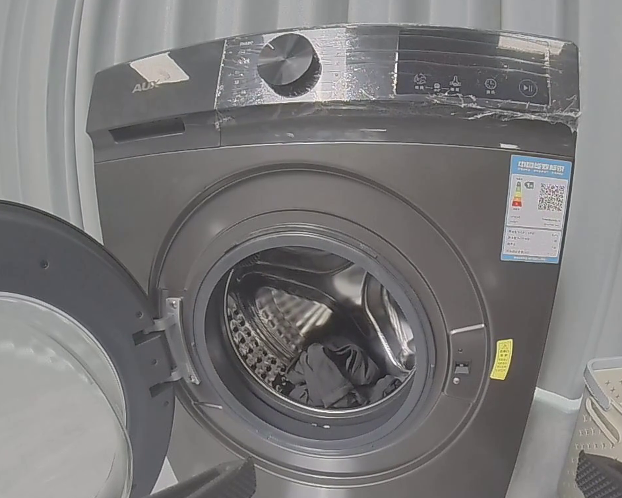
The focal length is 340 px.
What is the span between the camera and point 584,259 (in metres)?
0.76

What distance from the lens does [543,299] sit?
1.029 ft

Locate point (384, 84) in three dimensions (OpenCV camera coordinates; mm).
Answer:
(64, -162, 316)

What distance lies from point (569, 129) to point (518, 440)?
39.8cm

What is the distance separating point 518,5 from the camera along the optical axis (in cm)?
69.3

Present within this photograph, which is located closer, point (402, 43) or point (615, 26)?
point (402, 43)

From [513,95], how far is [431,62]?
86 millimetres

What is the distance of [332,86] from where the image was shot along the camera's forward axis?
331 mm

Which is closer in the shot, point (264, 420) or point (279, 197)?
point (279, 197)

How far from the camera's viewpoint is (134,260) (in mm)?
469

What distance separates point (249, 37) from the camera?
36.0cm

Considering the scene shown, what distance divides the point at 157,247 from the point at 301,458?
360mm

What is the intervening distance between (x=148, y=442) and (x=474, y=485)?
18.56 inches

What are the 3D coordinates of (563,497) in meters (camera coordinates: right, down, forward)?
(0.525, 0.552, 0.493)

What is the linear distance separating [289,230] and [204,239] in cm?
11.6

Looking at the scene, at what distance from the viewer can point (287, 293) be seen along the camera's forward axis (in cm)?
75.8

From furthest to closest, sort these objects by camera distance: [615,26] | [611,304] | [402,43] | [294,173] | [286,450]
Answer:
[611,304] > [615,26] > [286,450] > [294,173] > [402,43]

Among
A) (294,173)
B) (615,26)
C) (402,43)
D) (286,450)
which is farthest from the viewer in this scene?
(615,26)

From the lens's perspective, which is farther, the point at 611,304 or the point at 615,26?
the point at 611,304

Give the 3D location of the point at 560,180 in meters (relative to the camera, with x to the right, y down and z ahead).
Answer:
(0.245, -0.077, 0.284)

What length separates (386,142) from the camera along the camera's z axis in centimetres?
33.2

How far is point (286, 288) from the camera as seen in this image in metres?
0.75

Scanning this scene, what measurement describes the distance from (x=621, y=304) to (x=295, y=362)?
95.6 centimetres
